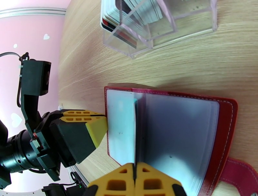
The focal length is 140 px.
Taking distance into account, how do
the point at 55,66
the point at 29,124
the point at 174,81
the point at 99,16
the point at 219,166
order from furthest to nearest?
1. the point at 55,66
2. the point at 99,16
3. the point at 29,124
4. the point at 174,81
5. the point at 219,166

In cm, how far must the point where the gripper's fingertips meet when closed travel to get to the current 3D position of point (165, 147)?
3.1

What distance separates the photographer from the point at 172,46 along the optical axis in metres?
0.10

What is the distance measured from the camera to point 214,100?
7.7 centimetres

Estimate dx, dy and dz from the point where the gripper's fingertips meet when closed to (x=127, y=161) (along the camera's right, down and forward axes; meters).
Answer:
(-0.009, 0.022, 0.059)

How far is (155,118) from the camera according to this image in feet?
0.37

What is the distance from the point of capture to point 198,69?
0.293 feet

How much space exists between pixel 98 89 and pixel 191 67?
152 mm

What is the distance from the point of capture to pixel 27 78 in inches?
4.65

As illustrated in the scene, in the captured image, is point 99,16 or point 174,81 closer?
point 174,81

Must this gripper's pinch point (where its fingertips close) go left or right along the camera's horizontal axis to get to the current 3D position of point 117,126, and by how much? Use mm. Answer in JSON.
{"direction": "left", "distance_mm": 21}

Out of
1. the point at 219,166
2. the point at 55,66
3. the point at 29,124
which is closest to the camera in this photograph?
the point at 219,166

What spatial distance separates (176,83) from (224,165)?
0.07 m

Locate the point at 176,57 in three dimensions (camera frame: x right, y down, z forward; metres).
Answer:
(0.035, -0.036, 0.102)

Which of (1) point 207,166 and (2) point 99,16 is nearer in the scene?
(1) point 207,166

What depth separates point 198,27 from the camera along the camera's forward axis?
8.3 cm

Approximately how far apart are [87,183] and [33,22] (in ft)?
2.49

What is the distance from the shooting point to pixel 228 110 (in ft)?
0.22

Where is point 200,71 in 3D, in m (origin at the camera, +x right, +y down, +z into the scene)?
(0.049, -0.022, 0.088)

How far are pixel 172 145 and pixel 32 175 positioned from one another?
0.77 m

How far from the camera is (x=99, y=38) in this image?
202 millimetres

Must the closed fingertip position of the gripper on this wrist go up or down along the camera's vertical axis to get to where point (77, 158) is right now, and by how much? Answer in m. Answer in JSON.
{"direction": "down", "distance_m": 0.022}

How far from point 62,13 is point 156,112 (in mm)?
731

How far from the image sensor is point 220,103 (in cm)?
7.2

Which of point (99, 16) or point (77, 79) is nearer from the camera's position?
point (99, 16)

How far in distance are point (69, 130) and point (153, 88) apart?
102 millimetres

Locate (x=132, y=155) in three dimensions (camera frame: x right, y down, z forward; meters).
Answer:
(-0.001, 0.059, 0.141)
